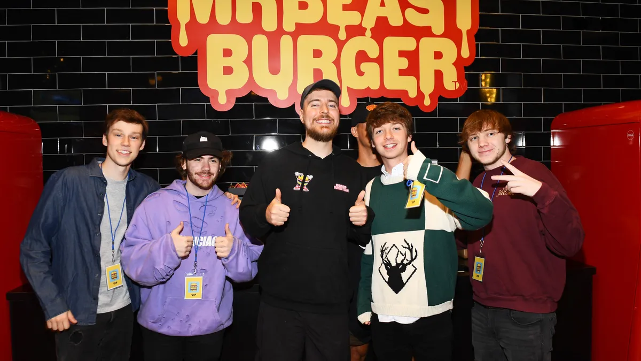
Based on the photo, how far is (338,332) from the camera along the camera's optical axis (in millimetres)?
1817

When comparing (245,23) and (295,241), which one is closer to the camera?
(295,241)

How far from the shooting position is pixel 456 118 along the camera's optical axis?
317 cm

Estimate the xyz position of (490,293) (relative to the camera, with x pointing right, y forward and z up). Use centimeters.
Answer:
(81, 190, -54)

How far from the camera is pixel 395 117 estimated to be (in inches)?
74.6

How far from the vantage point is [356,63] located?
3053 millimetres

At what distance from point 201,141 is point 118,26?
1604 mm

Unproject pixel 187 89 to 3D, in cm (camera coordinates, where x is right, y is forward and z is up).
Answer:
(-100, 299, 69)

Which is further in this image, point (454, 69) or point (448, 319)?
point (454, 69)

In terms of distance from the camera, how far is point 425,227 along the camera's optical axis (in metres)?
1.81

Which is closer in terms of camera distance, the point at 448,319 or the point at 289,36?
the point at 448,319

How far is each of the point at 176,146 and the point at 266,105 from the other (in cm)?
75

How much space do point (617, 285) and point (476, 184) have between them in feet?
3.87

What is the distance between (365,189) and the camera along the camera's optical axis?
6.73 ft

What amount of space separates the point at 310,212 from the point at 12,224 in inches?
72.1

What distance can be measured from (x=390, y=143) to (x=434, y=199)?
332 millimetres

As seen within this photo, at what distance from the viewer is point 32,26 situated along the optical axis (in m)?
2.93

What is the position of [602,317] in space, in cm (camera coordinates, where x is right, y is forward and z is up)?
(176, 249, -86)

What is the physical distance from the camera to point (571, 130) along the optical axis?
8.91ft

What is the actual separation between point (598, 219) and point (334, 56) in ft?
6.88

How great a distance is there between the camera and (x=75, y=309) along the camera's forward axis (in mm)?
1932
